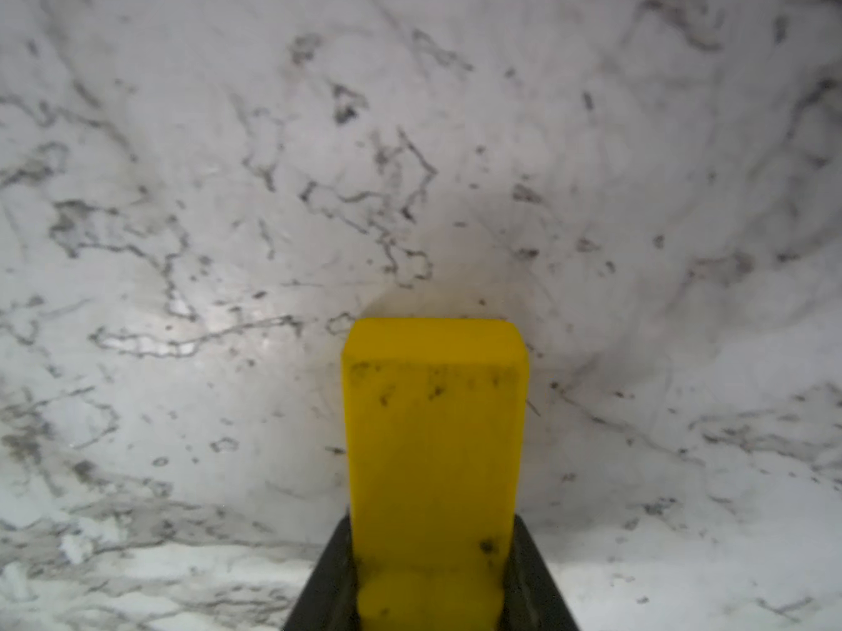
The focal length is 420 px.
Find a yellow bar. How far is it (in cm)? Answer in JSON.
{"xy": [434, 376], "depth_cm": 6.8}
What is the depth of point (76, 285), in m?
0.074
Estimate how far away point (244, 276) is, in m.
0.075
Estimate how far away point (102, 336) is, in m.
0.078
